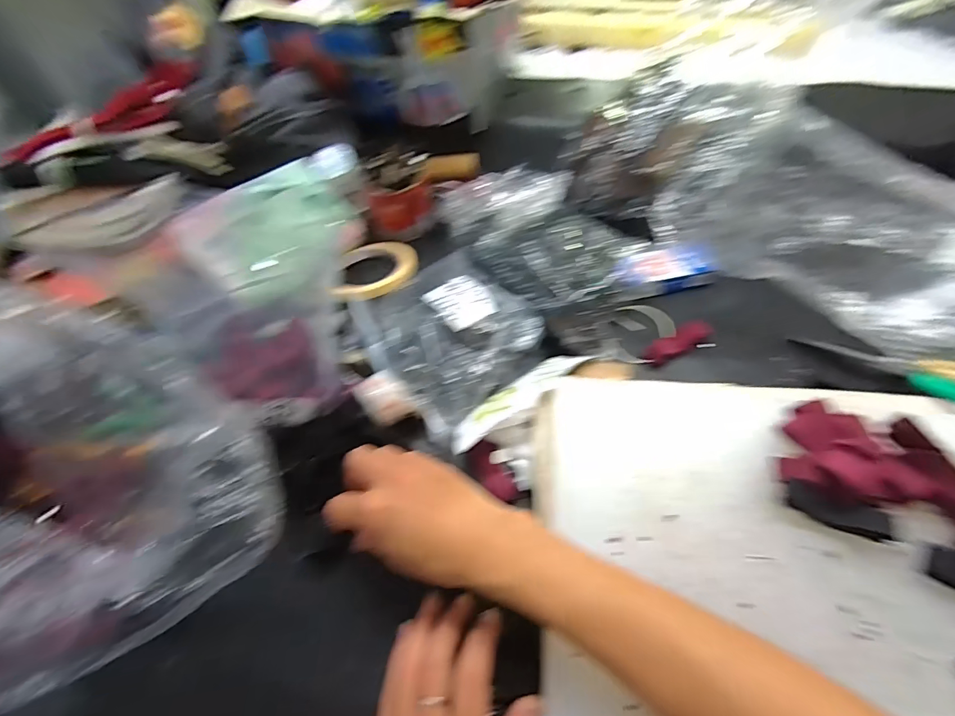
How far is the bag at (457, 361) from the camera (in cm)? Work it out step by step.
Edges: (348, 302), (462, 421)
True size: about 15.0 cm
Size in the image = sqrt((462 - 348)^2 + (421 - 302)^2) = 165 px
Focal length: about 430 px
Distance from the camera = focal length * true size / size in the image = 430 * 15.0 / 165 = 39.1 cm
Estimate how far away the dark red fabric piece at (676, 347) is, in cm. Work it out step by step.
Edges: (642, 360), (709, 325)
True size: about 7.1 cm
Size in the image = sqrt((709 - 642)^2 + (360 - 325)^2) = 76 px
Distance from the camera = focal length * true size / size in the image = 430 * 7.1 / 76 = 40.2 cm
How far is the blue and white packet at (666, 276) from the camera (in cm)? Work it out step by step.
Edges: (617, 280), (712, 261)
True size: about 9.6 cm
Size in the image = sqrt((712 - 617)^2 + (280 - 261)^2) = 97 px
Distance from the camera = focal length * true size / size in the image = 430 * 9.6 / 97 = 42.6 cm
